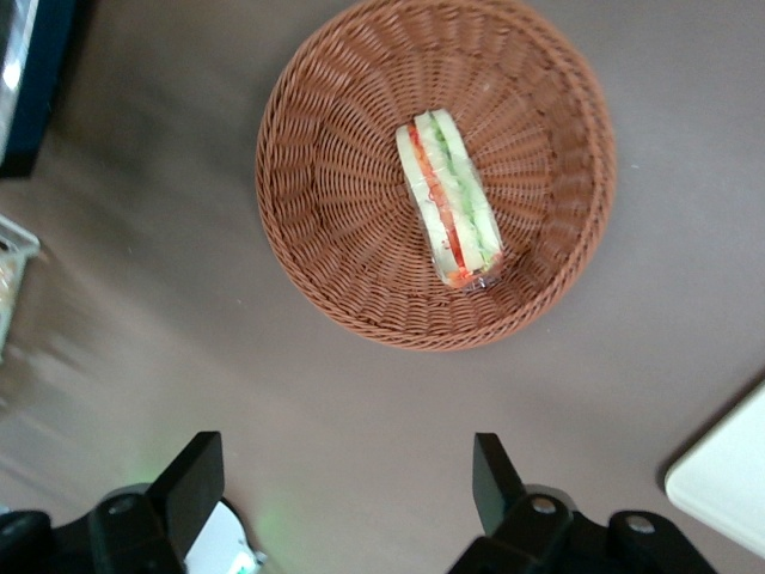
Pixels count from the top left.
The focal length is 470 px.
Is the sandwich more than 0.024 m in width? Yes or no?
Answer:
Yes
Which is farther out, the basket or the sandwich?
Answer:
The basket
What is the distance between the sandwich at x=451, y=199 and the basket at x=348, y=191, measured point to point?
Answer:
0.126 m
